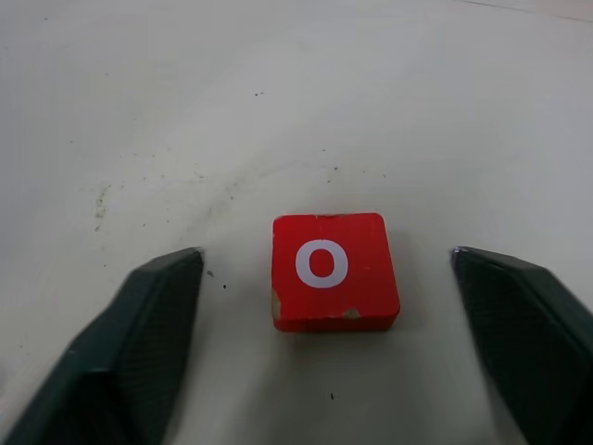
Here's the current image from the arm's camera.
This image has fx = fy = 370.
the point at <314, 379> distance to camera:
8.8 cm
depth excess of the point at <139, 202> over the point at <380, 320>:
3.4 cm
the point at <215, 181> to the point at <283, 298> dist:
5.6 cm
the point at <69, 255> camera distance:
10.8 cm
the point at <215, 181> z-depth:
12.4 cm
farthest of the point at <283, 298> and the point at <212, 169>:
The point at <212, 169>
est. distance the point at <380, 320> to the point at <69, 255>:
9.0 cm
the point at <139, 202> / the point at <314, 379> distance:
7.7 cm
